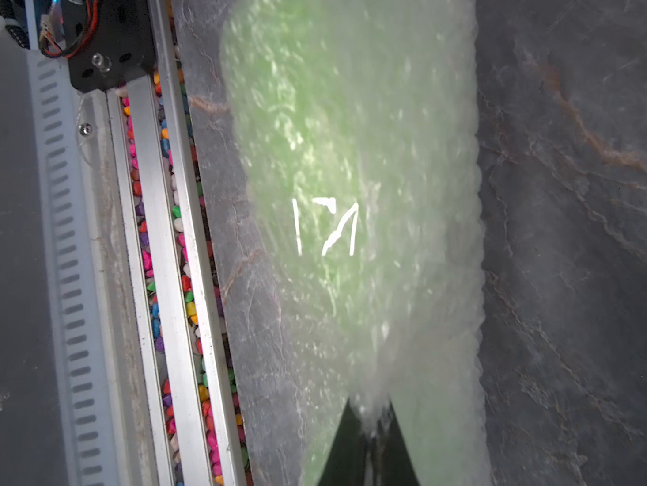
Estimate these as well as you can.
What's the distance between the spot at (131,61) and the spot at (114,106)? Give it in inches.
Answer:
Straight line: 1.4 inches.
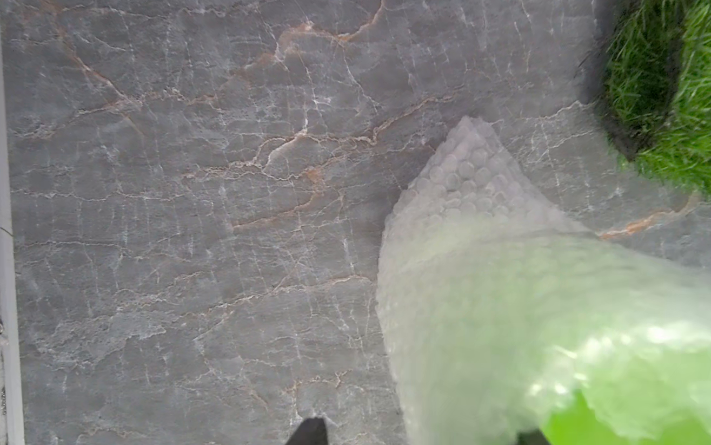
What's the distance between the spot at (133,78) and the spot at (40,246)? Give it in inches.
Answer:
Straight line: 5.2 inches.
